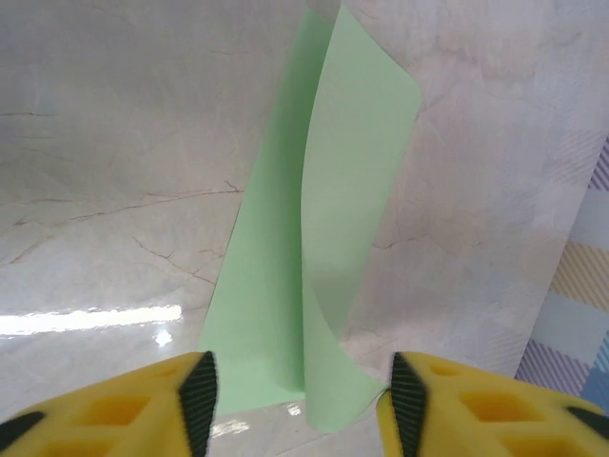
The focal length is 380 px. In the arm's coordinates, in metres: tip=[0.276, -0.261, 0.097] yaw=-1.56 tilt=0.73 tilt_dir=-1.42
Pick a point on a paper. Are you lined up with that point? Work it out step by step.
Paper: at (278, 356)
Going straight down, the gripper lands at: (167, 266)
Offset right in the picture ≈ 0.054 m
Offset up in the picture ≈ -0.074 m
Picture right, in the arm's axes = (cos(yaw), sin(yaw)) = (cos(-1.56), sin(-1.56)) = (0.011, -1.000)
Picture up, in the arm's axes = (-sin(yaw), cos(yaw)) = (1.000, 0.011)
Move = offset right · picture right + offset up · picture up = 0.054 · (0.011, -1.000) + (-0.074) · (1.000, 0.011) = (-0.073, -0.055) m
Goal = tip + move = (0.276, -0.261) + (-0.073, -0.055) = (0.203, -0.316) m
Distance to move = √((-0.073)² + (-0.055)²) = 0.091 m
Lined up (within 0.02 m)? 0.091 ≥ 0.02, so no
